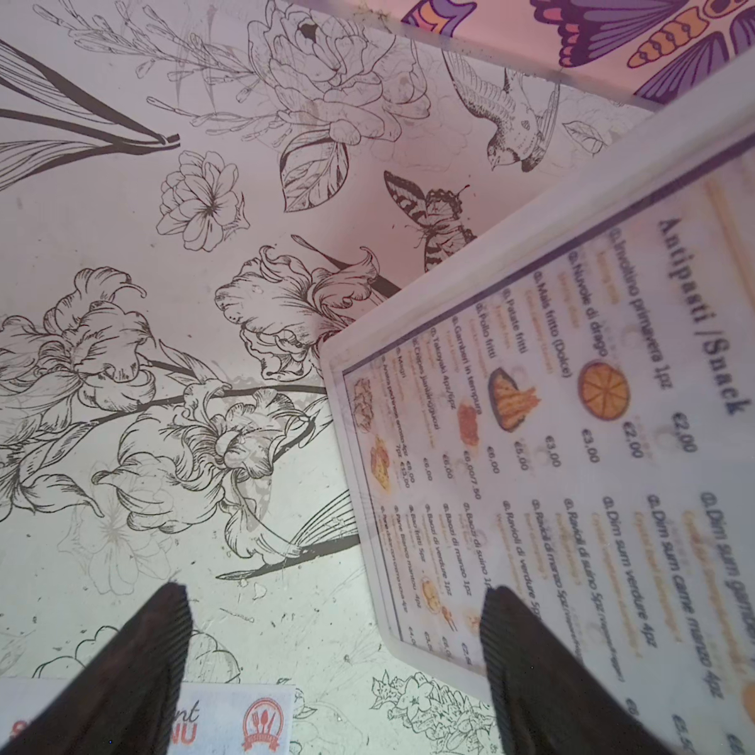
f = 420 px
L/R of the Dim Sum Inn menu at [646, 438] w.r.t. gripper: right
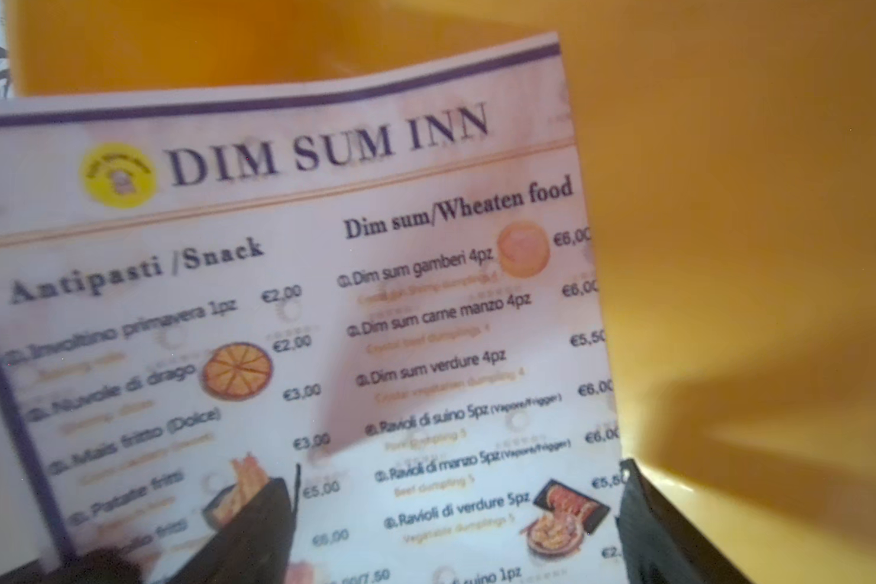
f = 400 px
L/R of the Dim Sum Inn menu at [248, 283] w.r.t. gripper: left
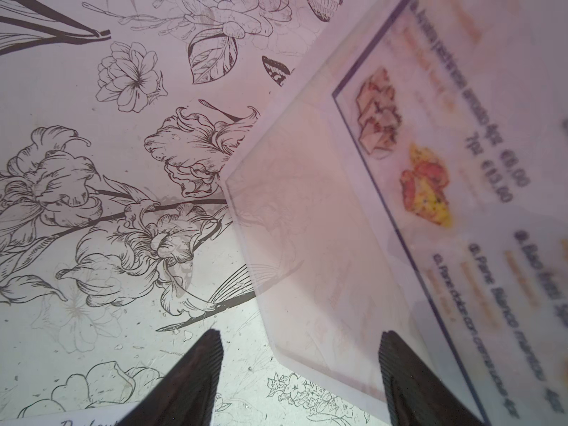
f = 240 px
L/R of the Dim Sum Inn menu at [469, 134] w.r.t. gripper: right
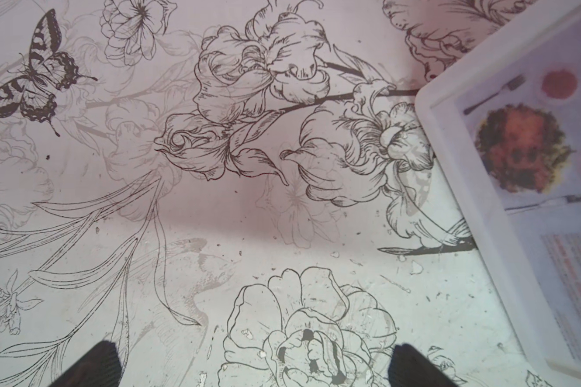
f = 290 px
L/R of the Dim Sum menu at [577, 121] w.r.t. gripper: right
